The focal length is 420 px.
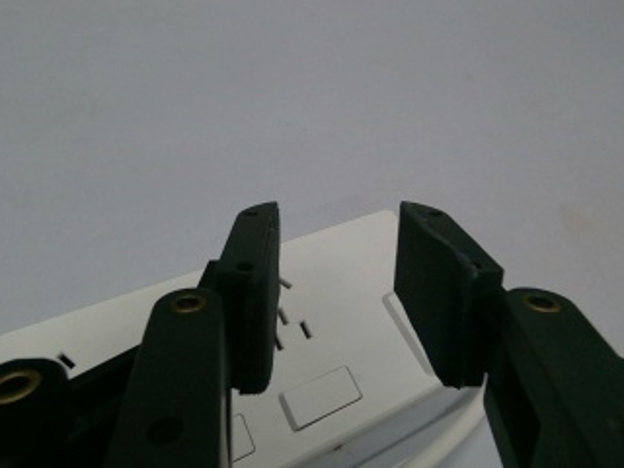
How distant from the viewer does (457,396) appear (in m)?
0.194

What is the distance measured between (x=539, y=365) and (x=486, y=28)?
409 millimetres

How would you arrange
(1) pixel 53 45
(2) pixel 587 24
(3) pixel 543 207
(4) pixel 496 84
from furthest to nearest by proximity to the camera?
(2) pixel 587 24, (4) pixel 496 84, (1) pixel 53 45, (3) pixel 543 207

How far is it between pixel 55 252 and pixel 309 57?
0.227 m

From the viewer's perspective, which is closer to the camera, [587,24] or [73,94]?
[73,94]

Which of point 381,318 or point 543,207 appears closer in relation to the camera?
point 381,318

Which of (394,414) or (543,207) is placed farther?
(543,207)

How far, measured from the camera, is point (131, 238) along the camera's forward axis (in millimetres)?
220

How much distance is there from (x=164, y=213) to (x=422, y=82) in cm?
22.1

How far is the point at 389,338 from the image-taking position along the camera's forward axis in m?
0.179

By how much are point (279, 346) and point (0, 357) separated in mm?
103

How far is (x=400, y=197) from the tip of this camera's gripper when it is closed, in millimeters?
157

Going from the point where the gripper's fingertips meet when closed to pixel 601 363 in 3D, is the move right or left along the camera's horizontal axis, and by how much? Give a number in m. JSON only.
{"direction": "right", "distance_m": 0.033}

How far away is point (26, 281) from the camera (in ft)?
0.656

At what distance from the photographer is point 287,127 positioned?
0.281 m

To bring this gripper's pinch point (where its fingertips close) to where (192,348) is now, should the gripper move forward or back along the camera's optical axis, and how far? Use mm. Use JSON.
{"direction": "back", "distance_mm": 47}

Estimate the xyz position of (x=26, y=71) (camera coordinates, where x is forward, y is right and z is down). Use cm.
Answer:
(28.0, -19.1, -10.9)

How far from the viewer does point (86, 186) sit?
0.235m

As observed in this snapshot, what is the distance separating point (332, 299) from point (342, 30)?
26.4cm

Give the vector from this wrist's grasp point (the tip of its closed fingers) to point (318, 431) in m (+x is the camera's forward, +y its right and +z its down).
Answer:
(0.043, -0.007, 0.071)

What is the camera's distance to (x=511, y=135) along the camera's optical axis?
0.308 meters

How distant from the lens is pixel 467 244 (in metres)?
0.088

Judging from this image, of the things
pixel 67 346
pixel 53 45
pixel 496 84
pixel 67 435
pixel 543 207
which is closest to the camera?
pixel 67 435

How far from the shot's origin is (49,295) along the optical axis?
0.198 metres

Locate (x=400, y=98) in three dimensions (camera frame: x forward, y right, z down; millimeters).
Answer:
(315, 66, -101)

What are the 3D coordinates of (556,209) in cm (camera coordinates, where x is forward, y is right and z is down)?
(27.3, 15.8, -1.6)
